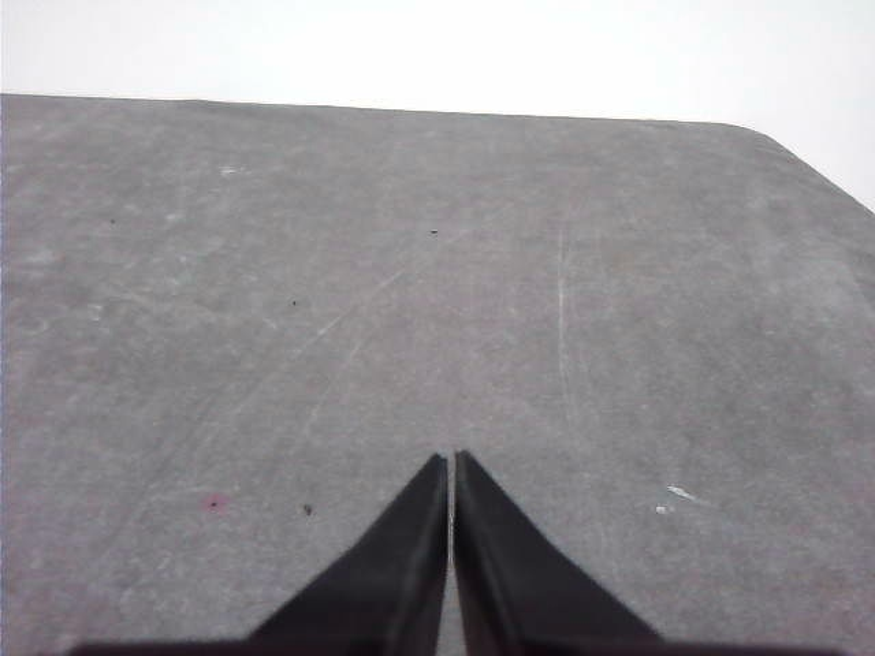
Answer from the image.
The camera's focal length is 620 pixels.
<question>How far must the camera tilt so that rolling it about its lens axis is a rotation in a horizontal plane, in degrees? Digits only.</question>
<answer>54</answer>
